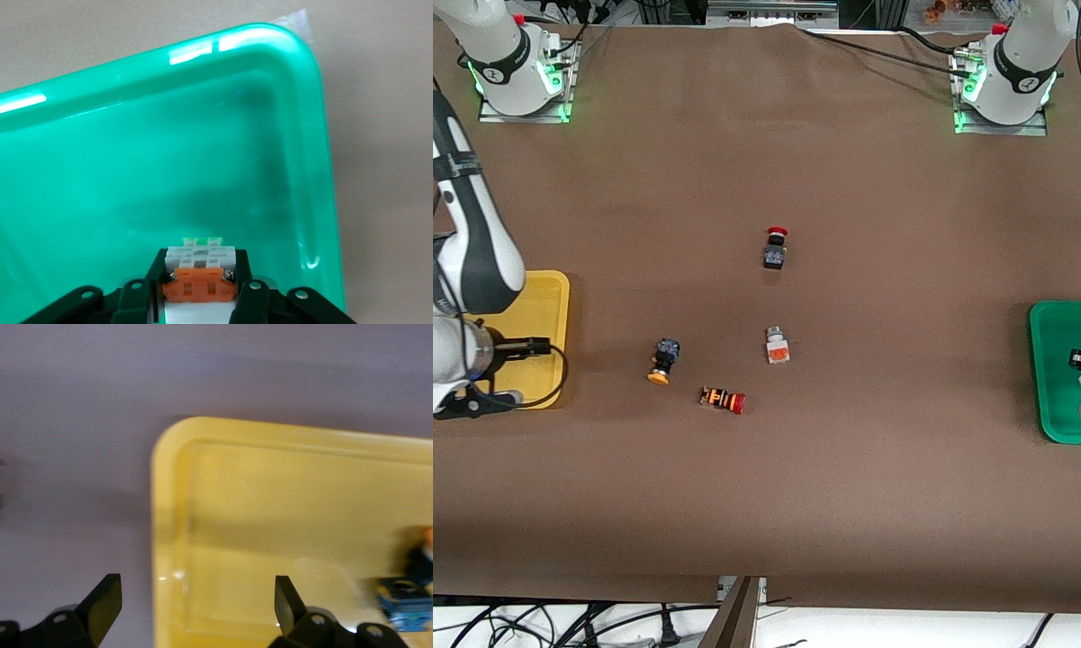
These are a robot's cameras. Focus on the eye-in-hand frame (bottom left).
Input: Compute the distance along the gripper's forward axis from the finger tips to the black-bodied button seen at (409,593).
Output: 2.4 inches
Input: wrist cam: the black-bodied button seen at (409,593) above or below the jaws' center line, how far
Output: Down 1.7 inches
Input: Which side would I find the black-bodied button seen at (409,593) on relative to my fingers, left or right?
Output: Right
